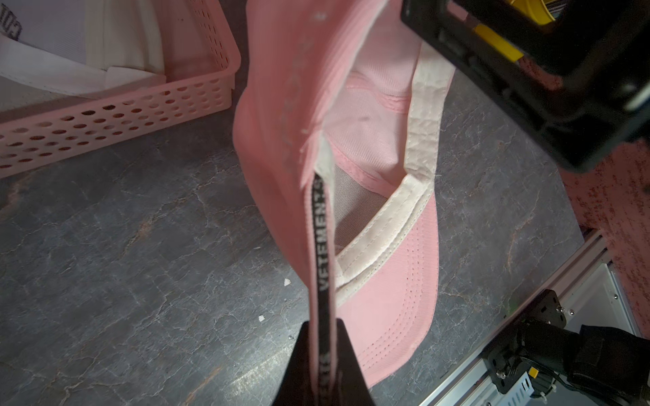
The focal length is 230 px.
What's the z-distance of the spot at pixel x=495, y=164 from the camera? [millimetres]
430
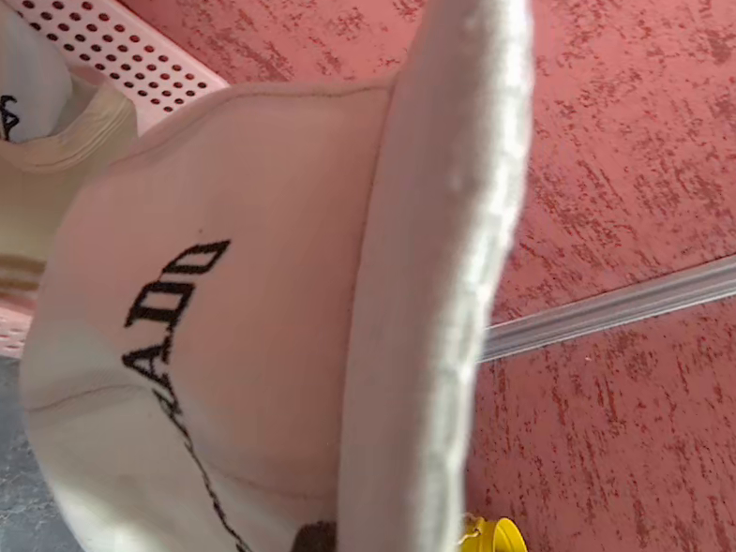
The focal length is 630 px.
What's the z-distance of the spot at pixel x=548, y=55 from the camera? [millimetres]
544
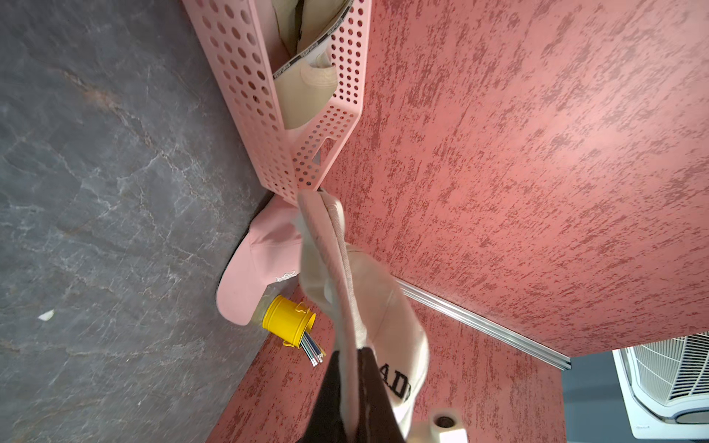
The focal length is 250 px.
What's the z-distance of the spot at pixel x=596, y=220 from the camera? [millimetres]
474
